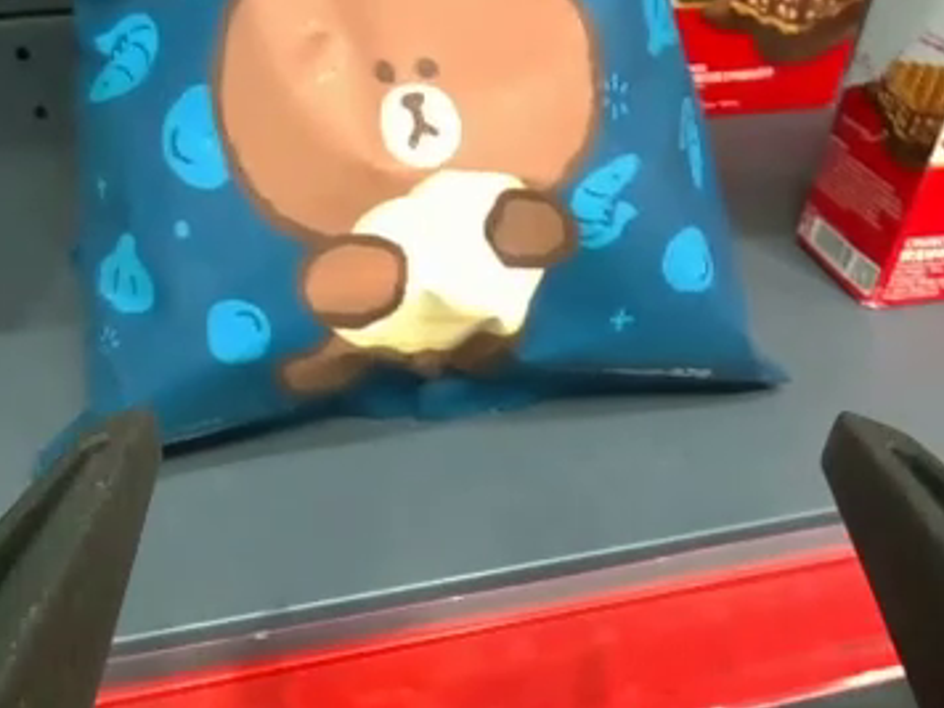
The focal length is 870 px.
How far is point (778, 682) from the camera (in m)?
0.230
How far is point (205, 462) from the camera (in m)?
0.241
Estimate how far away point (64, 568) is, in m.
0.092
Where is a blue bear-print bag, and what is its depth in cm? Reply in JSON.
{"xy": [407, 221], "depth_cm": 20.7}
